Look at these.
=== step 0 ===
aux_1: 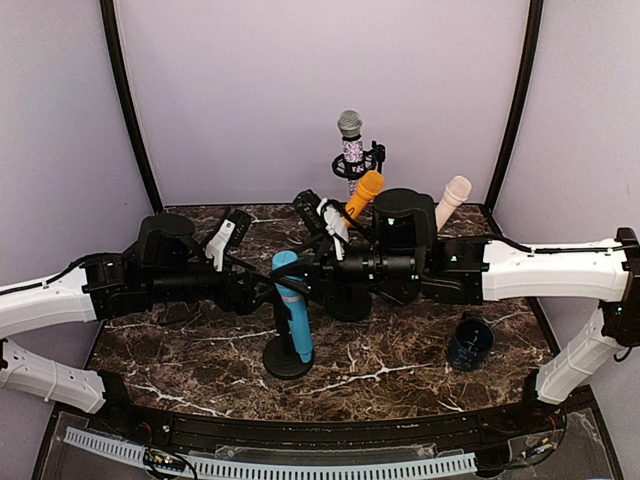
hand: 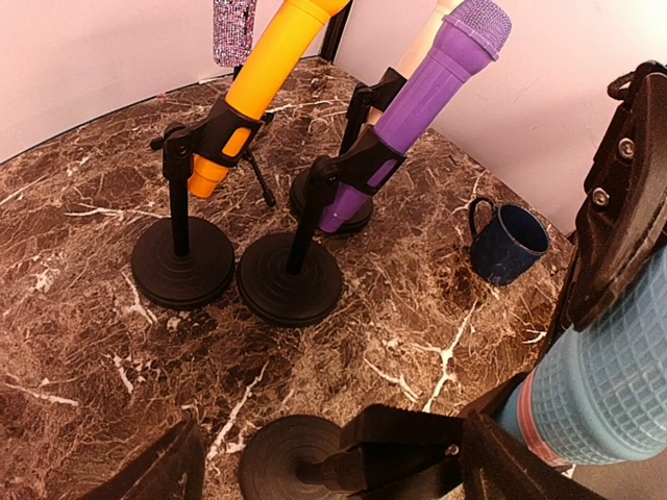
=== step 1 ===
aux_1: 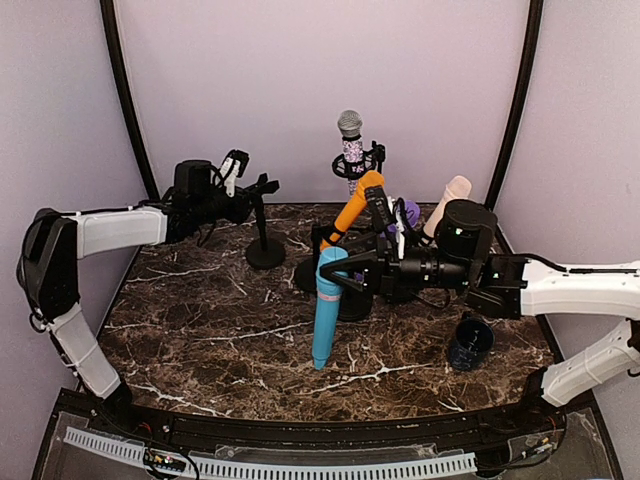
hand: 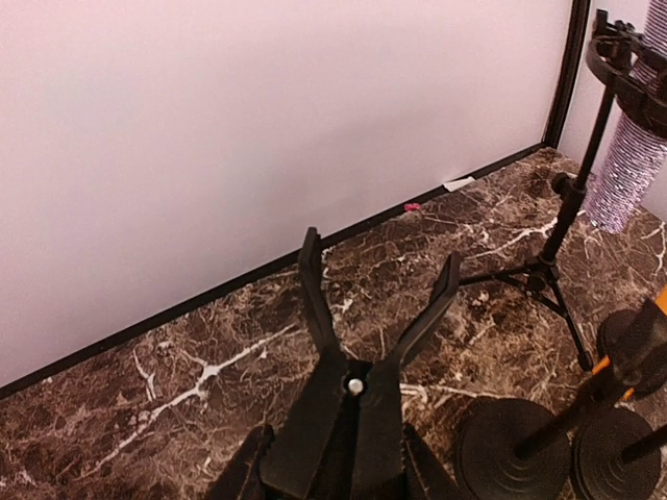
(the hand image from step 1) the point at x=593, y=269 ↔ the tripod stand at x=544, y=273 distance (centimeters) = 15.3
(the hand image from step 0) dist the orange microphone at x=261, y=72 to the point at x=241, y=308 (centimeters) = 22.2
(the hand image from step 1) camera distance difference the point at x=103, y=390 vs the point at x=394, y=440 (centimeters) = 24.2
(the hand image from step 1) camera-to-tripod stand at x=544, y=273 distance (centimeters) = 32.5
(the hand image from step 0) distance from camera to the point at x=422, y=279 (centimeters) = 43.1
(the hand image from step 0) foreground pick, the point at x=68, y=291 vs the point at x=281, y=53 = point at x=281, y=53
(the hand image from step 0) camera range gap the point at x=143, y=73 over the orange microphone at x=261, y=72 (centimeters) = 26.6
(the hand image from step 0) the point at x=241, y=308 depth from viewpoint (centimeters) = 34.8
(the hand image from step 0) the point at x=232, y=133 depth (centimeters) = 25.2
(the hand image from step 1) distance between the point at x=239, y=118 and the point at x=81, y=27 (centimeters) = 17.2
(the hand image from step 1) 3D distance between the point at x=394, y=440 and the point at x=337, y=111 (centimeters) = 36.1
